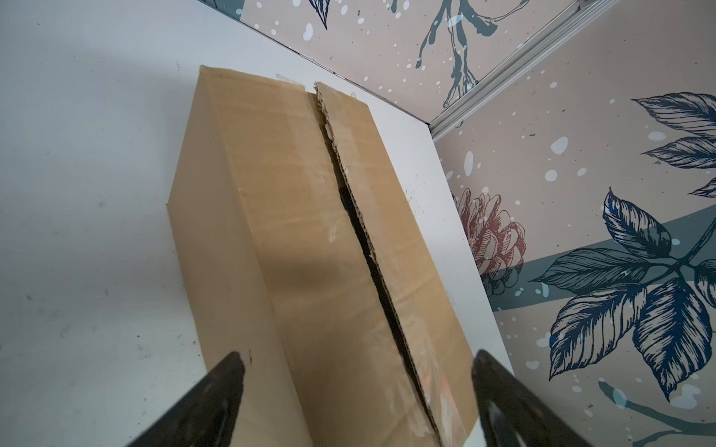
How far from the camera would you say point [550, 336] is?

53.3 cm

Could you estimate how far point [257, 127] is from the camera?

13.9 cm

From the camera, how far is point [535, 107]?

58.5 cm

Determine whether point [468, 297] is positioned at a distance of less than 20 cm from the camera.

no

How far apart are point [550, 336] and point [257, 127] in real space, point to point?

67.3 cm

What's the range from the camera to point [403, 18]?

49.8 cm

